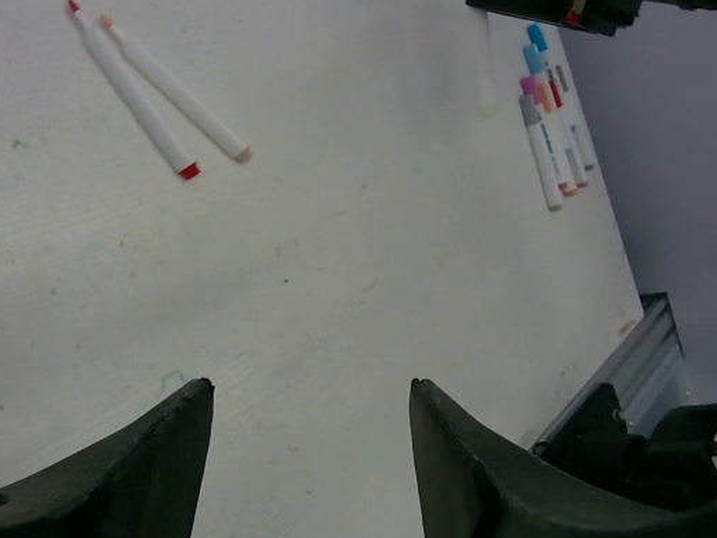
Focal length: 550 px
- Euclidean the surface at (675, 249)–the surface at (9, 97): 706 mm
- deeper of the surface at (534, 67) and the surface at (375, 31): the surface at (534, 67)
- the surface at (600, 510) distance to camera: 62 mm
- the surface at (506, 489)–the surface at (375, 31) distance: 433 mm
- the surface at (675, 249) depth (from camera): 682 mm
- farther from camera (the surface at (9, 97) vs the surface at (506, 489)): the surface at (9, 97)
